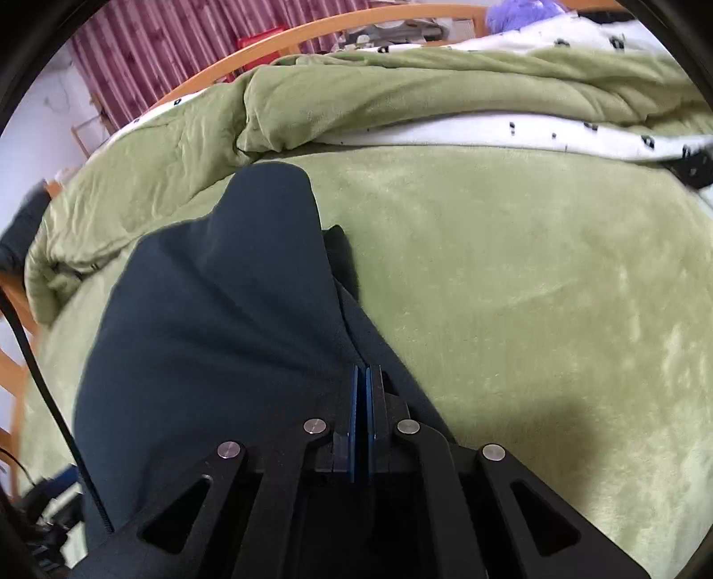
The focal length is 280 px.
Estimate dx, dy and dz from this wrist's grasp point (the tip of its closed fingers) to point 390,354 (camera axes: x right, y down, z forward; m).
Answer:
(0.013, -0.011, 0.004)

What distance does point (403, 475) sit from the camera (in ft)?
0.209

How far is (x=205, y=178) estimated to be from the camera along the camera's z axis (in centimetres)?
38.0

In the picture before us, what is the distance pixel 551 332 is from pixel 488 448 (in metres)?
0.092

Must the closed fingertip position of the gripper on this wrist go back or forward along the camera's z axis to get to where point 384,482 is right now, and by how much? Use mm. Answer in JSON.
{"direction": "back", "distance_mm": 66}

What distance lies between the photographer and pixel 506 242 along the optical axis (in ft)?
0.551

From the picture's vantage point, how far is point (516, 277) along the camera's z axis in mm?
150

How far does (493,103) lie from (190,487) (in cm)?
38.7

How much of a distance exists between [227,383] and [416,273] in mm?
130

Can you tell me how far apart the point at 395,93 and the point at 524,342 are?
0.293 meters

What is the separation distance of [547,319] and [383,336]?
3.76 inches

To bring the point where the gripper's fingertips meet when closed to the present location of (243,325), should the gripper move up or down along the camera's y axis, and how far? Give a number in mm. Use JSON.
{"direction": "up", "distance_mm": 24}

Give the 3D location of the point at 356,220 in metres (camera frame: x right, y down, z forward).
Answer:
(-0.005, -0.069, 0.220)

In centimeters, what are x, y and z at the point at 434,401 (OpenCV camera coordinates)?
(3.5, 4.7, 12.4)

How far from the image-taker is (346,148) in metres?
0.326

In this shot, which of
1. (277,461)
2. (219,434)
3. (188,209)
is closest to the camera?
(277,461)

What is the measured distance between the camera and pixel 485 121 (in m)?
0.245

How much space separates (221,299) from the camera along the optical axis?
15.2 centimetres

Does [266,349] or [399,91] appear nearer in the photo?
[266,349]

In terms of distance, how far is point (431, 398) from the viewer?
0.411 feet

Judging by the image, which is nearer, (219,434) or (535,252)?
(219,434)

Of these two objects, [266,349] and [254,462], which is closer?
[254,462]

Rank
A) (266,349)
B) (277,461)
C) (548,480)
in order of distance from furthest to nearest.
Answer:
(266,349)
(548,480)
(277,461)

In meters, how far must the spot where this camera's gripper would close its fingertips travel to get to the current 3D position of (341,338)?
0.023

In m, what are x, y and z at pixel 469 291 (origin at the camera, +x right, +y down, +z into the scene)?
(0.063, -0.007, 0.154)

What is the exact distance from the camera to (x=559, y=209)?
6.85 inches

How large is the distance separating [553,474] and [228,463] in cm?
13.1
